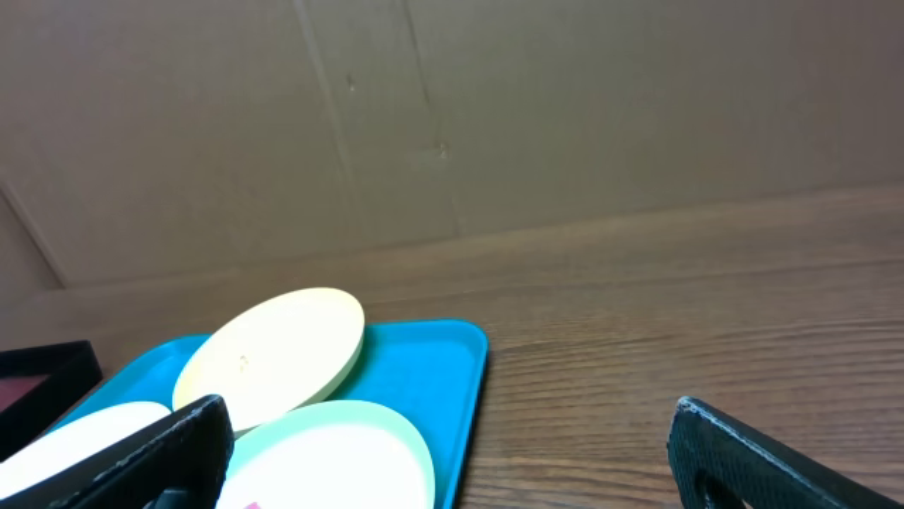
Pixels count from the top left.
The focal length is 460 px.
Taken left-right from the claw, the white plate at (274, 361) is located 18 centimeters to the left.
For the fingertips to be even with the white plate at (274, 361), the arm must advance 30 centimeters.
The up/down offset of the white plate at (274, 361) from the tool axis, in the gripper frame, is 22 centimeters down.
